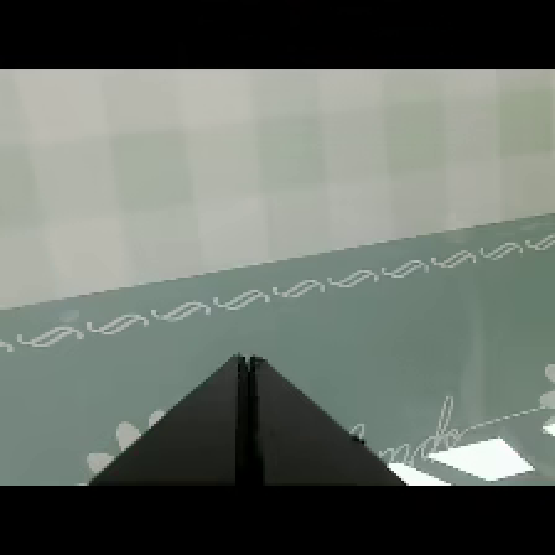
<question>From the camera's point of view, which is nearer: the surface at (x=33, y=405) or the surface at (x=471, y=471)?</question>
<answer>The surface at (x=33, y=405)</answer>
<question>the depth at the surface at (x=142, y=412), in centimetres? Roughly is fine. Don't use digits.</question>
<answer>Thirty-three centimetres</answer>
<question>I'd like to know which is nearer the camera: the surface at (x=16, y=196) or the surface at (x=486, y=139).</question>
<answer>The surface at (x=16, y=196)</answer>
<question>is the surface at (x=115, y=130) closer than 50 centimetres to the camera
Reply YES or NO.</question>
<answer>YES</answer>
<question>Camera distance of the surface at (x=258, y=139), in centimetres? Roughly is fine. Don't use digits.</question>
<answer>Thirty-three centimetres</answer>
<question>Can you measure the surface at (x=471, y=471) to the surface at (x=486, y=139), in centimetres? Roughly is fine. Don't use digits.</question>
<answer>Twenty-two centimetres</answer>
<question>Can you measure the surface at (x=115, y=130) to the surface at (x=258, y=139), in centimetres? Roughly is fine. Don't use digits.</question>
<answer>Eight centimetres</answer>
